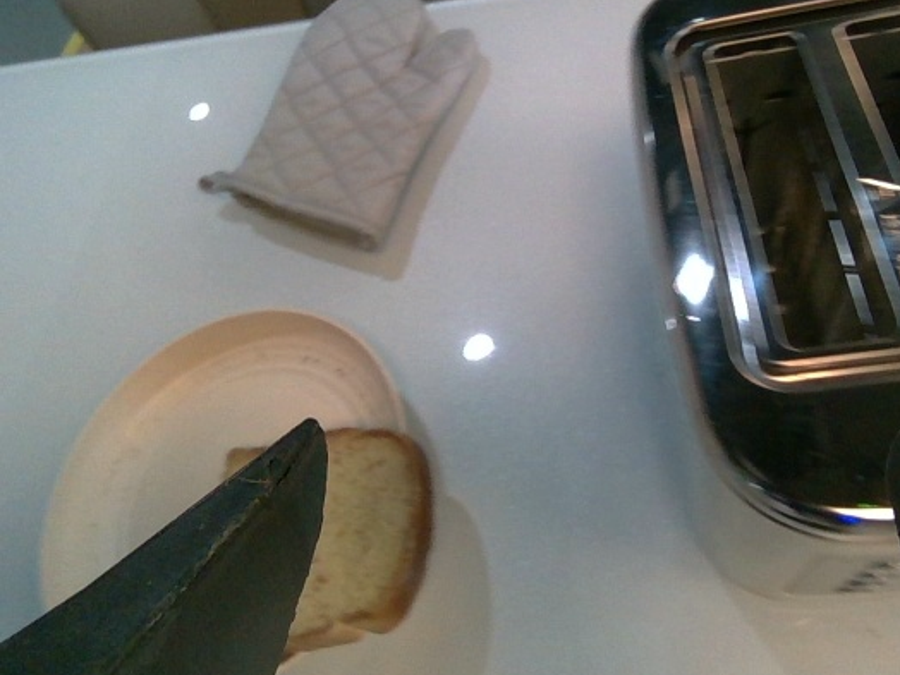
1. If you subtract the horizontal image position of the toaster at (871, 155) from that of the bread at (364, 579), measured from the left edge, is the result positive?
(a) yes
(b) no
(b)
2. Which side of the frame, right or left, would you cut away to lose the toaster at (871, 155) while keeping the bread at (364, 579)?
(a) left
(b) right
(b)
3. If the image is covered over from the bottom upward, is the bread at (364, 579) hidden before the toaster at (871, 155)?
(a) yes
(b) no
(a)
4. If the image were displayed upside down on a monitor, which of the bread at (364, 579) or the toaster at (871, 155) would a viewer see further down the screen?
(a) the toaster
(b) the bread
(a)
